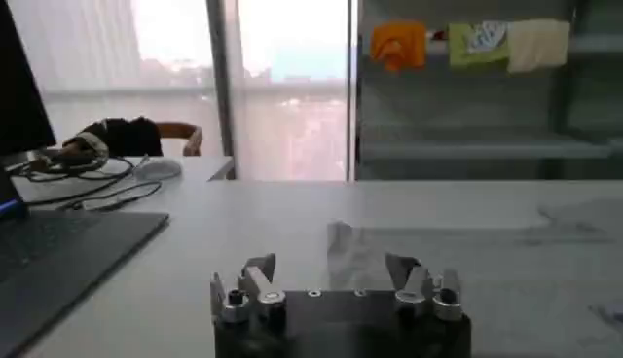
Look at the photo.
Distance from camera to pixel (213,217): does it exceed 1 metre? Return a boolean.
False
Can you tell if pixel (92,325) is more than 0.1 metres away from the camera? Return a boolean.
True
Is pixel (130,316) at less than 0.5 metres from the camera? Return a boolean.
True
Depth comparison between pixel (558,229) and pixel (366,117): which is farther?
Pixel (366,117).
Give the 3D distance separating pixel (92,325) and pixel (213,217). (Unit: m)
Approximately 0.242 metres.
How far away does pixel (39,42) sit from the point where this was shot (m)?
Approximately 1.799 metres.
